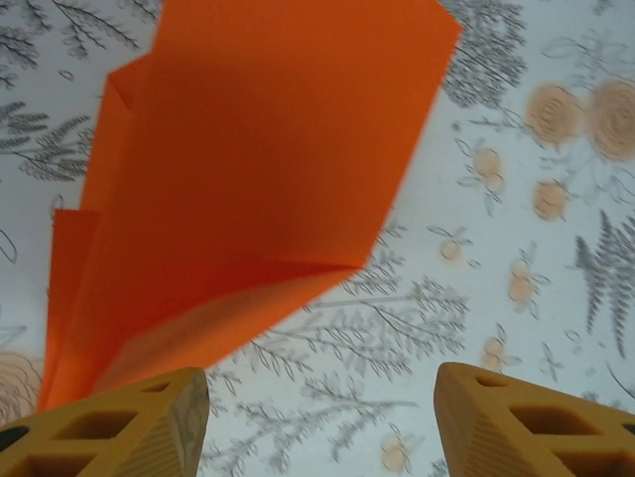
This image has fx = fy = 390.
Gripper needs to go left or right to reach the orange sheet seen at <254, 144>? Use a full sentence.
In the photo, the orange sheet seen at <254, 144> is found to the left of the gripper.

Advance the TCP 9.9 cm along its approach direction: would it remain short of the orange sheet seen at <254, 144>? Return a boolean.
False

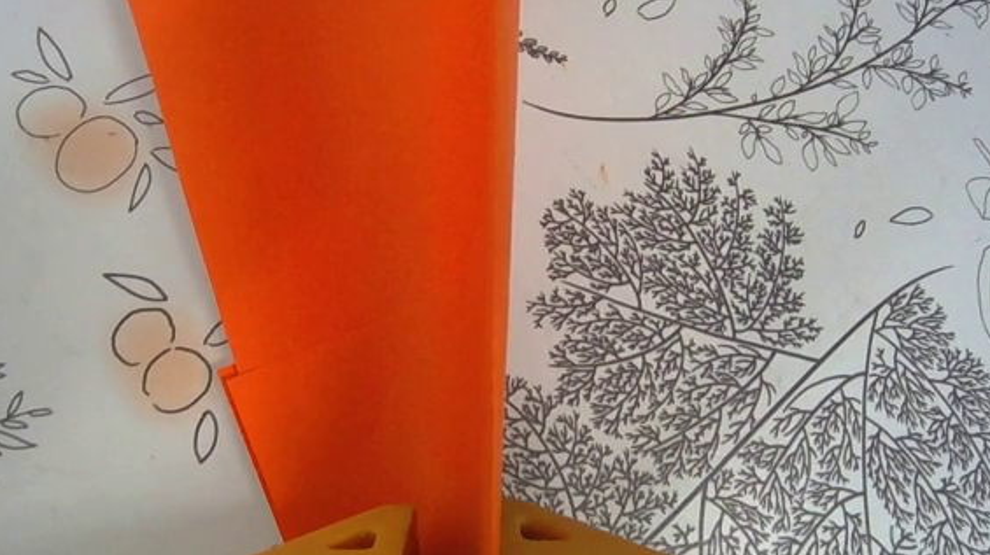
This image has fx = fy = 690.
Gripper needs to go left or right to reach the orange sheet seen at <326, 2>? Use a full sentence.
In the photo, the orange sheet seen at <326, 2> is found to the left of the gripper.

Advance the TCP 10 cm along its approach direction: would it remain short of the orange sheet seen at <326, 2>? Return a boolean.
False

